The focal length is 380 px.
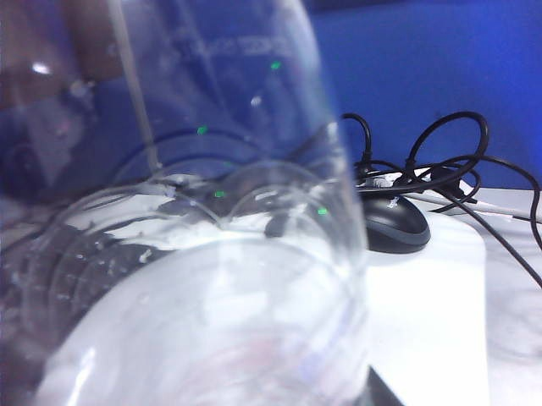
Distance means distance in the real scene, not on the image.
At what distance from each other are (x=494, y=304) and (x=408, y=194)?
0.129m

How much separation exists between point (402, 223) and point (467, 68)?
23.2 cm

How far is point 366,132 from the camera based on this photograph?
1.489 feet

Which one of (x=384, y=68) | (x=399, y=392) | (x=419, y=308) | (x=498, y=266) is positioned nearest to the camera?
(x=399, y=392)

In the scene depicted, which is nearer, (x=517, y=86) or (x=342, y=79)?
(x=517, y=86)

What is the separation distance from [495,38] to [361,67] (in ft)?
0.480

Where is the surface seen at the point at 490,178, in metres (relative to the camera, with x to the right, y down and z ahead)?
(0.249, -0.030, 0.453)

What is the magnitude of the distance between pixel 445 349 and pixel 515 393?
68 millimetres

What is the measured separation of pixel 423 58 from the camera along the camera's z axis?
429 millimetres

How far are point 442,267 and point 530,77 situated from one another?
0.799ft

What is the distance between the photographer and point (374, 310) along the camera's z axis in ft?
0.821

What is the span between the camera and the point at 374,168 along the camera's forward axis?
1.440 ft

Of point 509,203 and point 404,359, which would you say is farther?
point 509,203

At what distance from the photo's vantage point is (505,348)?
0.888 feet

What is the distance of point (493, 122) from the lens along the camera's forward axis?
0.418 metres

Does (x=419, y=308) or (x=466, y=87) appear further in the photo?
(x=466, y=87)

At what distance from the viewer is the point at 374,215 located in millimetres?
290

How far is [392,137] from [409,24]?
0.417ft

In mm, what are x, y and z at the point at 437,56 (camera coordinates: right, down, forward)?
(173, -161, 420)

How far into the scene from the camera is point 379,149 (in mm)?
496

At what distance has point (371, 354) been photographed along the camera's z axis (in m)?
0.219

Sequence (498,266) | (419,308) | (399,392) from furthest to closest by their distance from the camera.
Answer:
(498,266), (419,308), (399,392)

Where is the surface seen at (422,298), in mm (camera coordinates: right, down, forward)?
(96, 63, 256)
